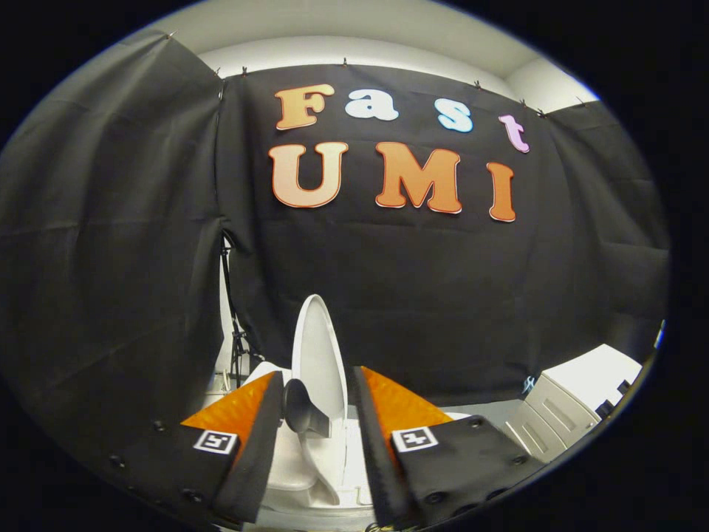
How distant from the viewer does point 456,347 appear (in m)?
1.167

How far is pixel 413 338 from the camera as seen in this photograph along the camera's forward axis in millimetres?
1159

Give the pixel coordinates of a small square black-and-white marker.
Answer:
(216, 442)

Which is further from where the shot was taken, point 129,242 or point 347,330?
point 347,330

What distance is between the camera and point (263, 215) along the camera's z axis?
1.098 meters

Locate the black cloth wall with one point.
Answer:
[100,244]

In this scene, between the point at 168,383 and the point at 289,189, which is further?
the point at 289,189

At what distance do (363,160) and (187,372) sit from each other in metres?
1.368

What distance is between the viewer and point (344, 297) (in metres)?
1.132

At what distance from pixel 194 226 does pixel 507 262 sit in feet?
5.006

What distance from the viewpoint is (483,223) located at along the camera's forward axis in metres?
1.053

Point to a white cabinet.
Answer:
(569, 414)

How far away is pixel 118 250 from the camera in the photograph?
49.5cm

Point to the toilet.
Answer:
(292, 473)

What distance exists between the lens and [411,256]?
1.077 metres

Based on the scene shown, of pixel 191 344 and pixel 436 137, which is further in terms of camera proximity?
pixel 436 137

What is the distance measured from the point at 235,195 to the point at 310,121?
57.4 centimetres

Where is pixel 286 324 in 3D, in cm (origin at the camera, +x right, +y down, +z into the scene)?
(-36.1, 35.7, 122.3)

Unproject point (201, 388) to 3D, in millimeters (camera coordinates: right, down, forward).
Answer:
(-732, 697, 871)

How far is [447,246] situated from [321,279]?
2.020 feet

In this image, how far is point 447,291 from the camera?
3.626ft
